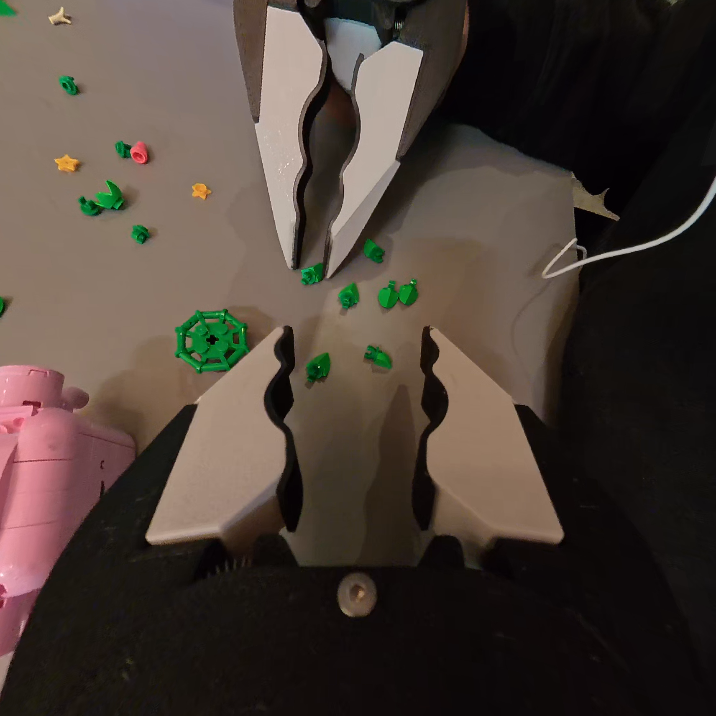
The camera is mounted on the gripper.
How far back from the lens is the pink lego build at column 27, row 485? About 88 millimetres from the camera.
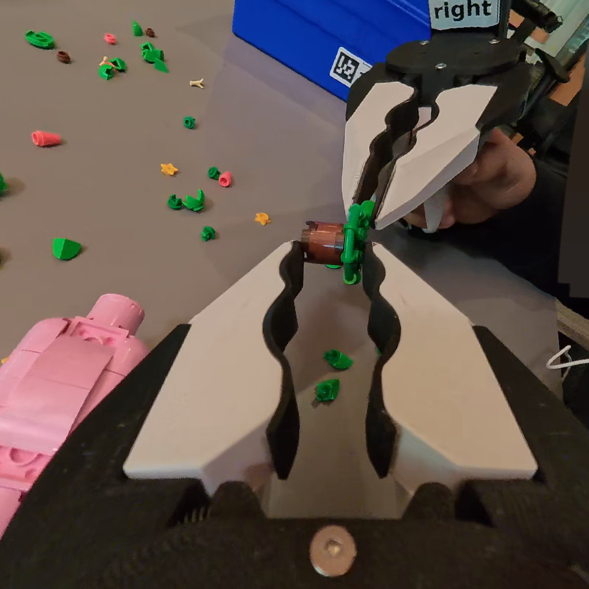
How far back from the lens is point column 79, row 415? About 111 millimetres from the camera.
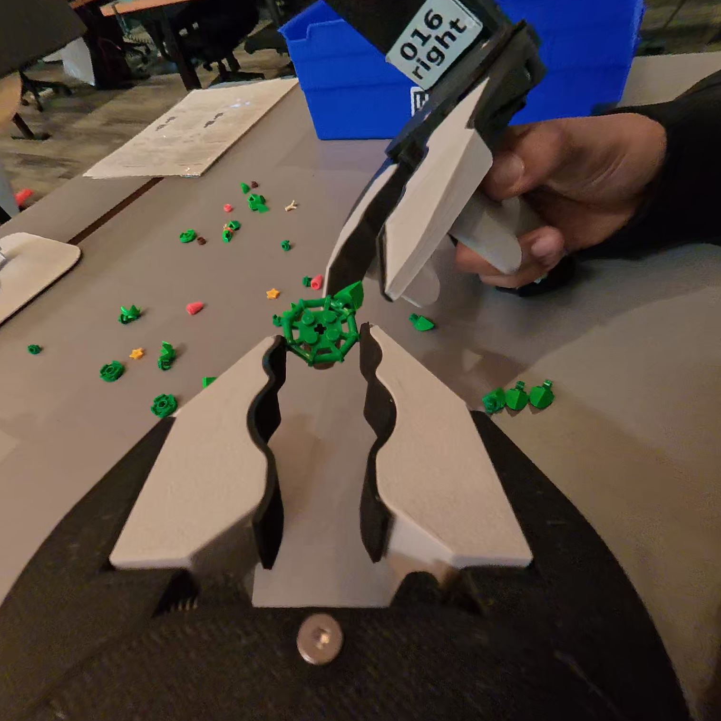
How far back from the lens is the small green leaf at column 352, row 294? About 146 millimetres from the camera.
